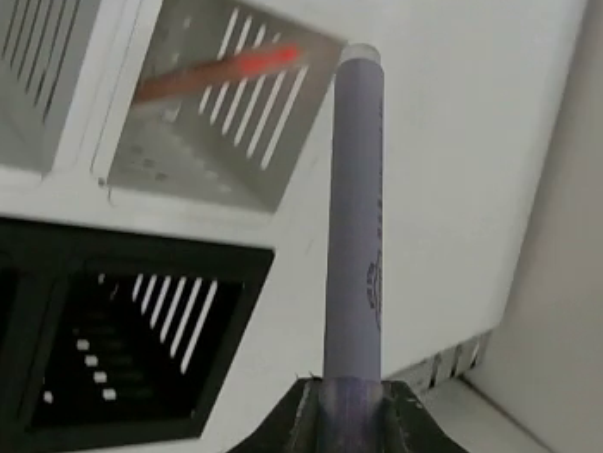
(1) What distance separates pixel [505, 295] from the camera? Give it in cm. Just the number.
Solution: 66.4
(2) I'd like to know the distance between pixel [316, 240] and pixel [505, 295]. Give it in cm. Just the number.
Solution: 26.8
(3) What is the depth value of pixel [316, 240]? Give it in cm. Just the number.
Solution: 48.7
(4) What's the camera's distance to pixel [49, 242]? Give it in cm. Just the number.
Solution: 23.7
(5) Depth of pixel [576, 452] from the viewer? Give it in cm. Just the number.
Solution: 64.5
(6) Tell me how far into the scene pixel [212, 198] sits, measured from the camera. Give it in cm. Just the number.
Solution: 27.1
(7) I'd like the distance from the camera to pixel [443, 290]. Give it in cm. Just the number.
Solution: 60.3
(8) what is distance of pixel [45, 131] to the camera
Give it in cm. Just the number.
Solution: 23.2
